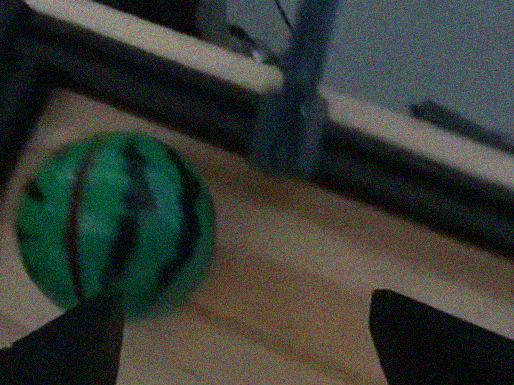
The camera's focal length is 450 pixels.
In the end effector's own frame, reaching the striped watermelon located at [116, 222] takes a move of 3.5 cm to the left, 1.7 cm up and 2.1 cm forward.
